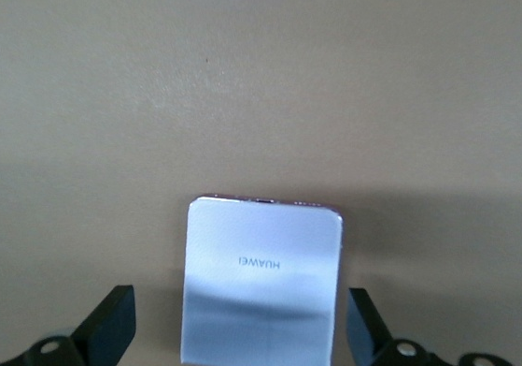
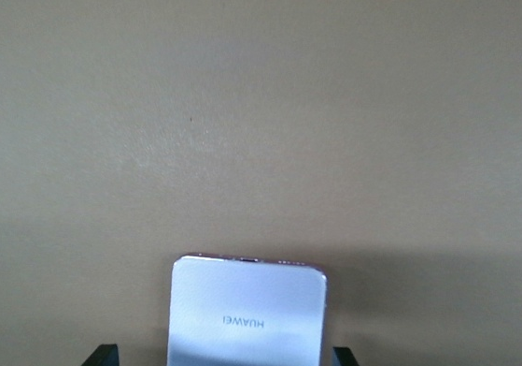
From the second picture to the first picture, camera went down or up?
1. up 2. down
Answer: 2. down
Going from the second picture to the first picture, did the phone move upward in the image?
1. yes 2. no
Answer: 1. yes
